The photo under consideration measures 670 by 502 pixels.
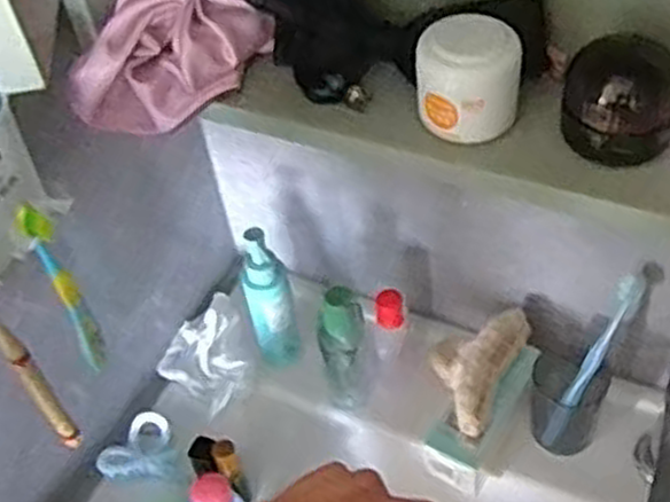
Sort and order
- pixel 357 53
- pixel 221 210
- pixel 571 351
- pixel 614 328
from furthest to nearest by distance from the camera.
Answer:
pixel 221 210
pixel 571 351
pixel 614 328
pixel 357 53

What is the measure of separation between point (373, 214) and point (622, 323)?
0.753ft

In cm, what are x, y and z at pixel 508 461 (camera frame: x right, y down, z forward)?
(14.8, 17.9, 74.0)

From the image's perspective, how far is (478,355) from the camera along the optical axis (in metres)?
0.710

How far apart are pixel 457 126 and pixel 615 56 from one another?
3.71 inches

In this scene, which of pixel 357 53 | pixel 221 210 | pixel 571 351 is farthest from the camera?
pixel 221 210

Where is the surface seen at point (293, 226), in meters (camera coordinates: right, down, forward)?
(-0.038, -0.023, 0.835)

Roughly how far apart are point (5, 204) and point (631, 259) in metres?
0.447

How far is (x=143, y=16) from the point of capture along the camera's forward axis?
0.558 metres

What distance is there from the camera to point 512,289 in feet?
2.503

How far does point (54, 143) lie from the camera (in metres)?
0.654

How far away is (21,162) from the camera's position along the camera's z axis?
1.655 feet

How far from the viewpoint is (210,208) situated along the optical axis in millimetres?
830

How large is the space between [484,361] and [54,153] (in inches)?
14.38

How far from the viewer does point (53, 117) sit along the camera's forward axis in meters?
0.637

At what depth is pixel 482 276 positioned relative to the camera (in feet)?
2.538

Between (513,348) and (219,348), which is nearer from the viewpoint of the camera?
(513,348)

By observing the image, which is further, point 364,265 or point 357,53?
point 364,265

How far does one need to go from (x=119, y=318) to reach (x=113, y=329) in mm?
13

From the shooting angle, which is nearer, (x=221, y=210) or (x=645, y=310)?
(x=645, y=310)

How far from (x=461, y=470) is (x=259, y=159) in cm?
31.9

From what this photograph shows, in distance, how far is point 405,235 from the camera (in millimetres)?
774

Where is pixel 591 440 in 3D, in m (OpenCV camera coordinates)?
(0.221, 0.163, 0.744)
